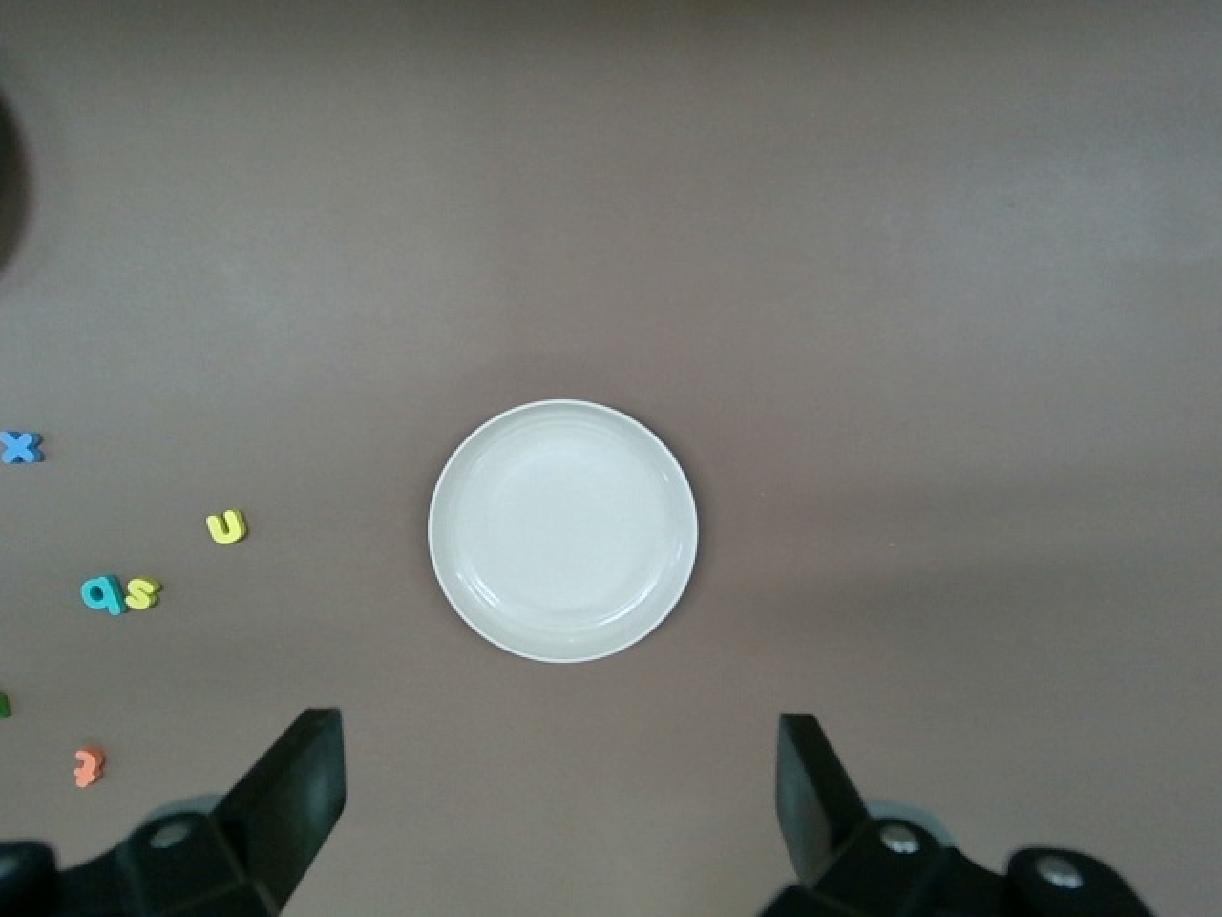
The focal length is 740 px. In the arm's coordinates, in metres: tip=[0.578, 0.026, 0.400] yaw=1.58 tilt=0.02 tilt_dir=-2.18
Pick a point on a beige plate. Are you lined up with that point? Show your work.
Beige plate: at (564, 533)
Going straight down, the gripper lands at: (603, 484)
Gap right in the picture ≈ -0.030 m
Gap up in the picture ≈ -0.038 m
Picture right, in the arm's axes = (cos(yaw), sin(yaw)) = (cos(1.58), sin(1.58)) = (-0.009, 1.000)
Picture up, in the arm's axes = (-sin(yaw), cos(yaw)) = (-1.000, -0.009)
Move = gap right · picture right + gap up · picture up = -0.030 · (-0.009, 1.000) + (-0.038) · (-1.000, -0.009) = (0.038, -0.030) m
Goal = tip + move = (0.578, 0.026) + (0.038, -0.030) = (0.616, -0.004) m
Length of the move = √(0.038² + (-0.030)²) = 0.048 m
Lined up (within 0.02 m)? 0.048 ≥ 0.02, so no
